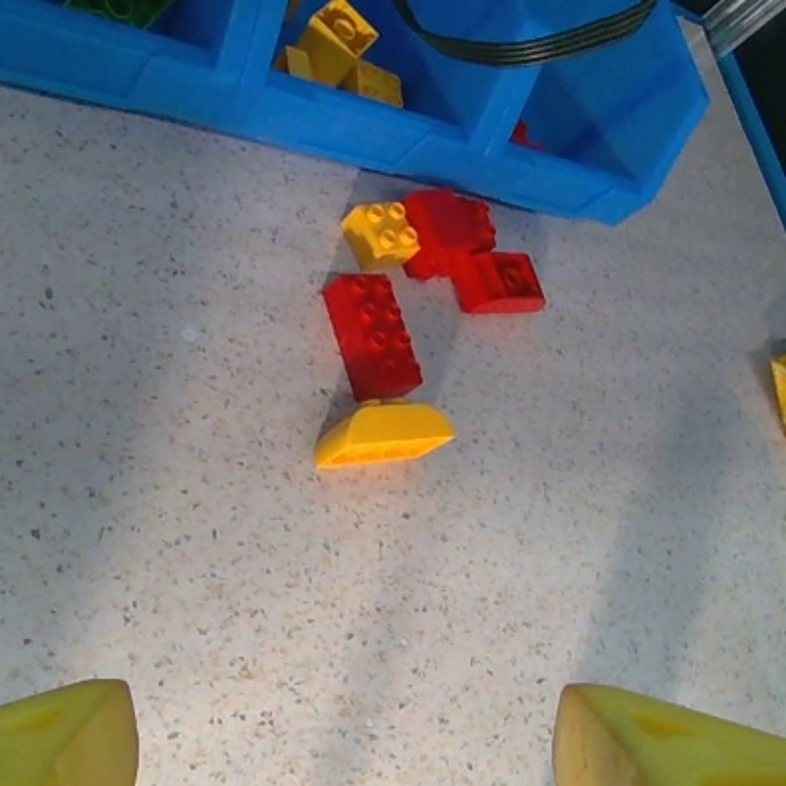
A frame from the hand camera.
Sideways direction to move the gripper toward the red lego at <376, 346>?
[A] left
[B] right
[B]
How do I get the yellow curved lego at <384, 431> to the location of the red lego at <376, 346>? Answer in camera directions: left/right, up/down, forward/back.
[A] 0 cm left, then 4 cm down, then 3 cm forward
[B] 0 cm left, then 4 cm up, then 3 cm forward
[B]
